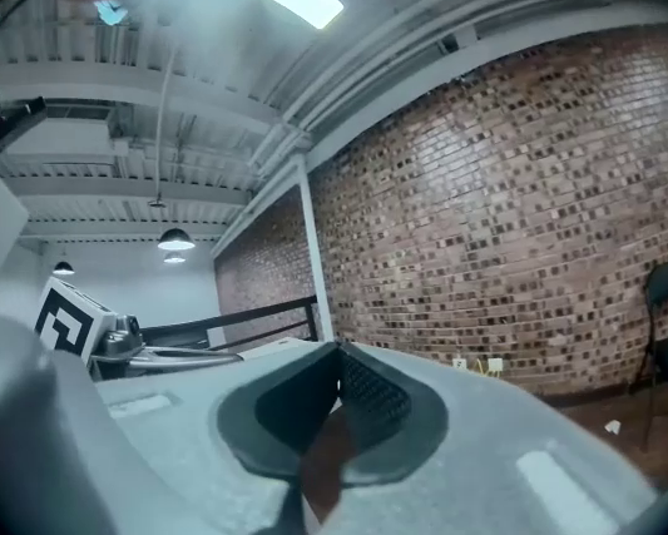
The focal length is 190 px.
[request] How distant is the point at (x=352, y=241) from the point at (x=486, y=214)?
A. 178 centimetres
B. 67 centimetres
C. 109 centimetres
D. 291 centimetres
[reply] C
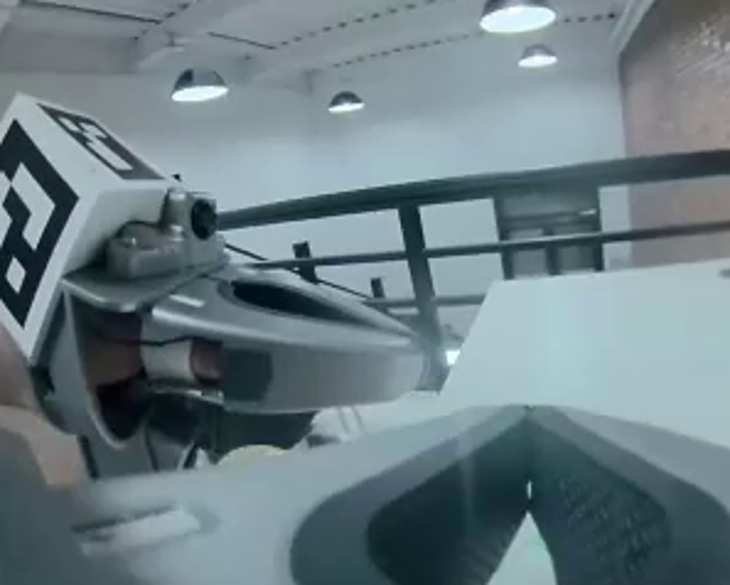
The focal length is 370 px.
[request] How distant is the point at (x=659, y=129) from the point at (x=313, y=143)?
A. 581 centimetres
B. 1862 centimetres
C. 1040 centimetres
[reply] A
